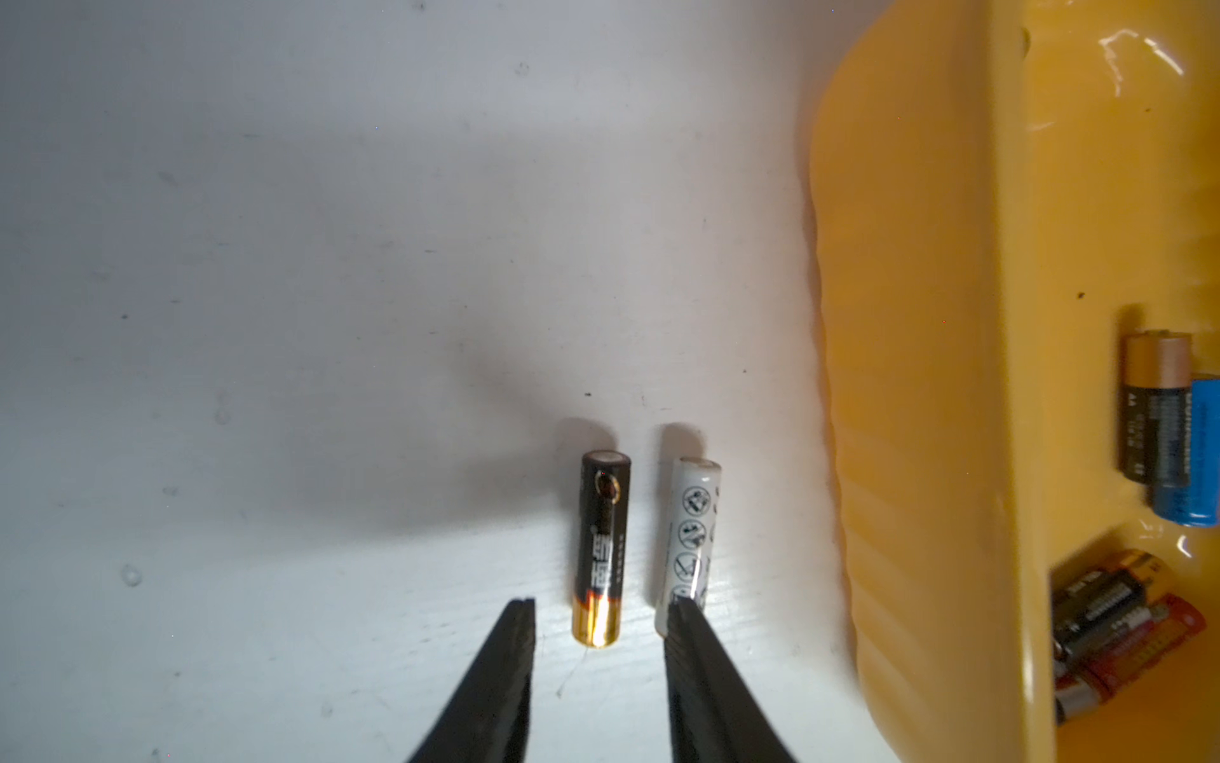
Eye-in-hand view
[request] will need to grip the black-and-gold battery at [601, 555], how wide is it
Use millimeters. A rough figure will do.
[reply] About 13 mm
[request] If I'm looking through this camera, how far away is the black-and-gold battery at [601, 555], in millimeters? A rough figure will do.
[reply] About 116 mm
